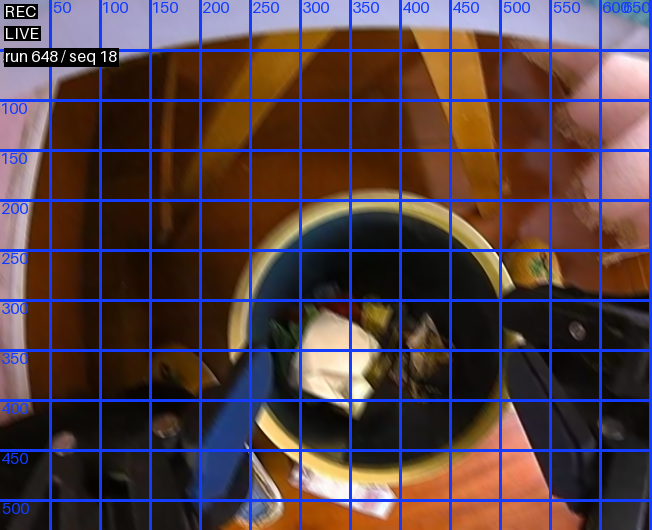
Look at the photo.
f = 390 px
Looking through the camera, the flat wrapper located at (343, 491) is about 441 mm away.
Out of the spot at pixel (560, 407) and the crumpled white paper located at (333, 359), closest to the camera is the spot at pixel (560, 407).
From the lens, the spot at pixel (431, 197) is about 598 mm away.
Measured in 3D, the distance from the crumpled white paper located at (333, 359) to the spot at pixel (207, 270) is 269 mm.
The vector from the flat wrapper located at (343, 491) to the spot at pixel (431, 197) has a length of 461 mm.
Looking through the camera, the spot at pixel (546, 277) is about 502 mm away.
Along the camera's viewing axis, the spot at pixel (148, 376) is 480 mm out.
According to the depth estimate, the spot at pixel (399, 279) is 446 mm from the camera.
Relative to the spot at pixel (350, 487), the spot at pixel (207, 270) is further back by 103 mm.
